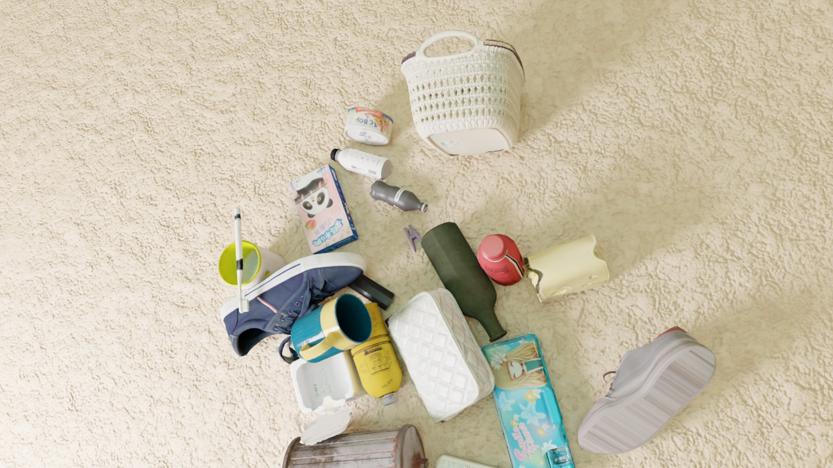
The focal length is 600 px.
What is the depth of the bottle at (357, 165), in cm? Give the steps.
Opposite edges: (330, 154), (390, 171)
True span: about 11.6 cm
Apparent span = sqrt((390 - 330)^2 + (171 - 154)^2) = 62 px
Distance = focal length * true span / apparent span = 600 * 11.6 / 62 = 112.3 cm
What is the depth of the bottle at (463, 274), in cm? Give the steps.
Opposite edges: (434, 227), (501, 338)
True span: about 21.4 cm
Apparent span = sqrt((501 - 434)^2 + (338 - 227)^2) = 130 px
Distance = focal length * true span / apparent span = 600 * 21.4 / 130 = 98.8 cm
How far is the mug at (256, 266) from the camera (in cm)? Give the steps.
Opposite edges: (217, 264), (285, 263)
True span: about 12.2 cm
Apparent span = sqrt((285 - 217)^2 + (264 - 263)^2) = 68 px
Distance = focal length * true span / apparent span = 600 * 12.2 / 68 = 107.6 cm
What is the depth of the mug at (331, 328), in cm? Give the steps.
Opposite edges: (294, 350), (367, 310)
True span: about 13.1 cm
Apparent span = sqrt((367 - 294)^2 + (350 - 310)^2) = 83 px
Distance = focal length * true span / apparent span = 600 * 13.1 / 83 = 94.7 cm
